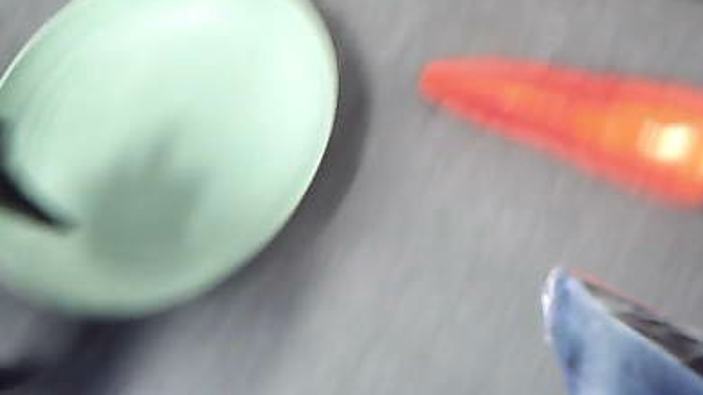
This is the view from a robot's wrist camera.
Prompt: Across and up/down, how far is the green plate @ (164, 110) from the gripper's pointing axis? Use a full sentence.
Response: In the gripper frame, pointing the fingers straight at the green plate @ (164, 110) calls for a shift of 59 mm to the left and 76 mm down.

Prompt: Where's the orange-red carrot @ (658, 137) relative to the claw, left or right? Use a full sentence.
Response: In this image, the orange-red carrot @ (658, 137) sits on the gripper's right.

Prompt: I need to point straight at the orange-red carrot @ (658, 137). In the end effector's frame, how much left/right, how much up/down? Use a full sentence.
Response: The sideways and vertical offset from the gripper's axis to the orange-red carrot @ (658, 137) is 153 mm to the right and 46 mm down.

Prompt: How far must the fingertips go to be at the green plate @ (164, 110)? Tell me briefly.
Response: Distance from the fingertips to the green plate @ (164, 110): 318 mm.

